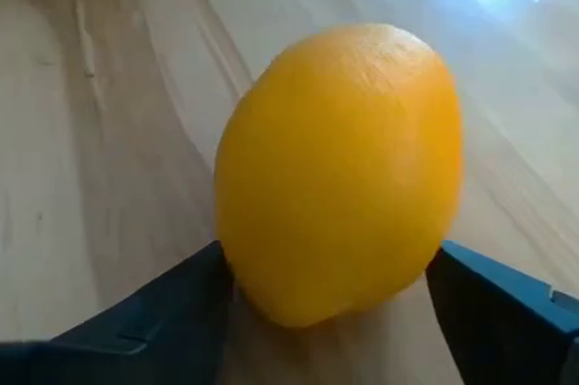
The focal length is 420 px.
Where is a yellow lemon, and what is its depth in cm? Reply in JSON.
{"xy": [337, 178], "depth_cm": 7.3}
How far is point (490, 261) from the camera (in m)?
0.090
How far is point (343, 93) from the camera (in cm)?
7.5
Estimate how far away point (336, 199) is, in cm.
7.4
